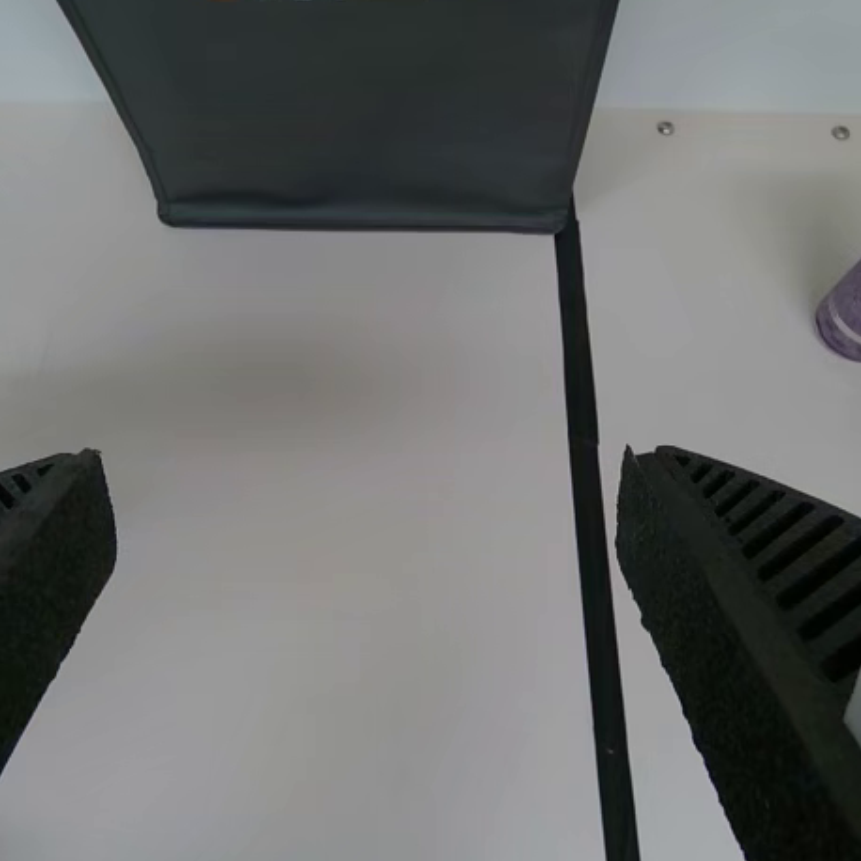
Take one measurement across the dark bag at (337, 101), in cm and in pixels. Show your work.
Real span: about 29.1 cm
Edges: (113, 101), (593, 101)
Span in the image = 593 - 113 = 480 px
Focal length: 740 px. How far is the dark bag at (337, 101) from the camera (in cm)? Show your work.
Distance = focal length * real span / span in the image = 740 * 29.1 / 480 = 44.9 cm
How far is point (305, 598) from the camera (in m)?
0.430
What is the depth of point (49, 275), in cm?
52.2
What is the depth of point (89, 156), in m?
0.567
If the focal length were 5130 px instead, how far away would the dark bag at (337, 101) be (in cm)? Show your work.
Distance = focal length * real span / span in the image = 5130 * 29.1 / 480 = 311.0 cm
